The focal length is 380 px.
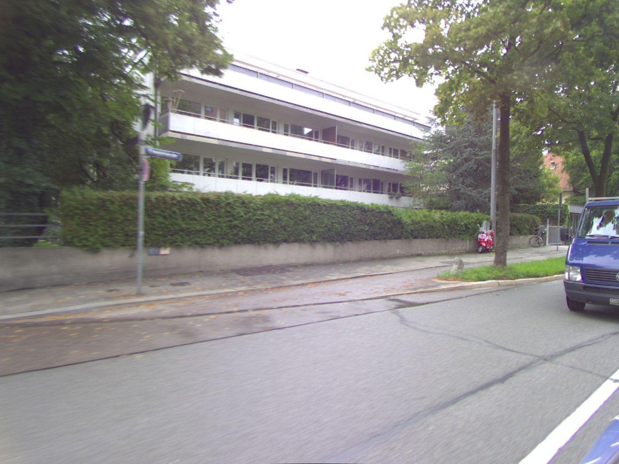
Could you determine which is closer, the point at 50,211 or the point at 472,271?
the point at 50,211

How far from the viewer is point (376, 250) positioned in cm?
1484

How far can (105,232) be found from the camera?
28.9ft

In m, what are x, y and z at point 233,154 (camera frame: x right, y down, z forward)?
(-4.31, -4.21, 21.80)

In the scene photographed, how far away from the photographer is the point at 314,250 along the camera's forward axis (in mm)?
12871

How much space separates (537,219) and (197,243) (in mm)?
22973

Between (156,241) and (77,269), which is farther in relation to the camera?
(156,241)

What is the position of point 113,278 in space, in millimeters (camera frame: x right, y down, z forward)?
(-4498, 1028, 8973)

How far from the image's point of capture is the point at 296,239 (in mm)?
12290

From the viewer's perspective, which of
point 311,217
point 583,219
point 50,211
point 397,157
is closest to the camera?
point 583,219

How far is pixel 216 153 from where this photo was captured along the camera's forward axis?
834 inches

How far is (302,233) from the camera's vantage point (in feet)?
40.7

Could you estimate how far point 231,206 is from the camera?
1065 centimetres

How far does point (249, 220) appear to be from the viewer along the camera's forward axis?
11059 mm

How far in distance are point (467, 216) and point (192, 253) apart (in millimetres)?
14775

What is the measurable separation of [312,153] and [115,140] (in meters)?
14.8

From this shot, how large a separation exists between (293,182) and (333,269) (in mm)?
16890

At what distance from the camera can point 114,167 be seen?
31.4 ft

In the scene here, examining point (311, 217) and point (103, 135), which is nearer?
point (103, 135)

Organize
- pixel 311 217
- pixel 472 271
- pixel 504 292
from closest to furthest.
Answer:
pixel 504 292 < pixel 472 271 < pixel 311 217

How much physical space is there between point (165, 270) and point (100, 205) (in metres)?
2.14

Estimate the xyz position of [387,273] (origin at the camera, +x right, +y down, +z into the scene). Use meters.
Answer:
(2.30, 1.17, 11.24)

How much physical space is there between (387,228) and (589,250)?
865cm
